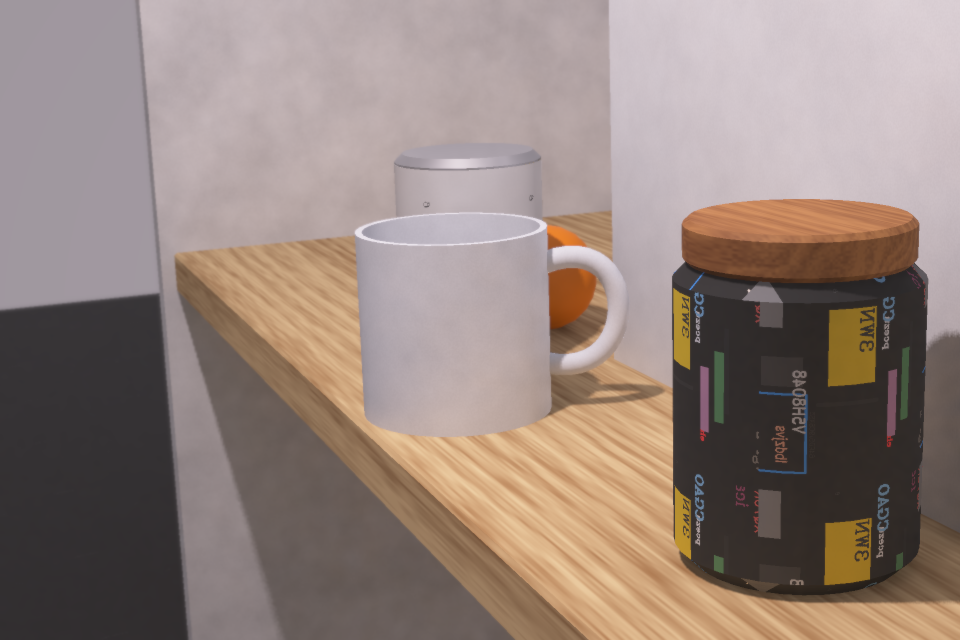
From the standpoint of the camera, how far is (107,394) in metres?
3.857

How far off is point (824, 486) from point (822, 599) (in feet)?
0.128

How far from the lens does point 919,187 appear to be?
541mm

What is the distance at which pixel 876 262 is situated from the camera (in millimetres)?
471

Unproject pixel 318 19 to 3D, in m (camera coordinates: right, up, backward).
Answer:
(-0.120, 0.223, -1.141)

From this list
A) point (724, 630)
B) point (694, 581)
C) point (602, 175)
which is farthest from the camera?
point (602, 175)

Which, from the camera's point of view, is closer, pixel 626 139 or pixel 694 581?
pixel 694 581

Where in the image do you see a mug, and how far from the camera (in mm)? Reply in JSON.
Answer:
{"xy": [468, 321], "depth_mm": 661}

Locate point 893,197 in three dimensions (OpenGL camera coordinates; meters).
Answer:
(0.150, 0.044, -0.556)

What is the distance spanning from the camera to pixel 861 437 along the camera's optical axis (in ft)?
1.568

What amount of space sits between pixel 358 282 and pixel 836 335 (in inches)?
10.92

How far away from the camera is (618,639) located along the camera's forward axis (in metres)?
0.467

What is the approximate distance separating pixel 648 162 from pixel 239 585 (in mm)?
616

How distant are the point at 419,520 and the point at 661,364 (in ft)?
0.569

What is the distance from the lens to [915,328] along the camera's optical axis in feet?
1.587

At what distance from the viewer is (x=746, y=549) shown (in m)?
0.491

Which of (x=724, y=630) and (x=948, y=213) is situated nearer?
(x=724, y=630)

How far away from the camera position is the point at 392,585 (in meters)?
1.256
